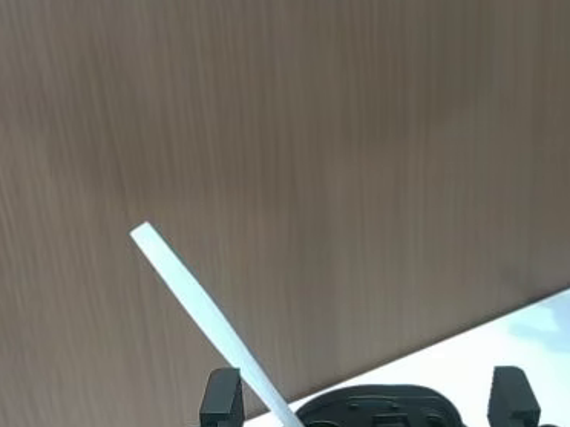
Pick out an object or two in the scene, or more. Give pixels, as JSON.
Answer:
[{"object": "straw", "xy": [226, 340]}]

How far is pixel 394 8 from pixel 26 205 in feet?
0.914

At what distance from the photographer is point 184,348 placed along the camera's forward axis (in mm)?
403

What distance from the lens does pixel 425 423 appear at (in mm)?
230

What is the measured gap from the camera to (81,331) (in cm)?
36.6

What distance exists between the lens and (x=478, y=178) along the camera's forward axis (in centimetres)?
52.2

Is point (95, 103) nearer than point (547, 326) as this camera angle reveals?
Yes

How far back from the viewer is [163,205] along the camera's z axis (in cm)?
37.8

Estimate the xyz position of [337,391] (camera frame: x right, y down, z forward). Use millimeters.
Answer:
(23, 78, 259)

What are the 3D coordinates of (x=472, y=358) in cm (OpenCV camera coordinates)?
(15.9, 12.3, 49.2)

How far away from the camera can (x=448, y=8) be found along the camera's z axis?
0.464 metres

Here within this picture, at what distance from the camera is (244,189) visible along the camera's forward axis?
40.5 cm

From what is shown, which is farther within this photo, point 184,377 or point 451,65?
point 451,65

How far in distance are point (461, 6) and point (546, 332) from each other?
0.296m

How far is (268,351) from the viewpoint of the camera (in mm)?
440

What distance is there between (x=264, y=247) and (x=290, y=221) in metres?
0.027

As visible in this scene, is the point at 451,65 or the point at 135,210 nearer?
the point at 135,210

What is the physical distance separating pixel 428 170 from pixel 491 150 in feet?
0.251
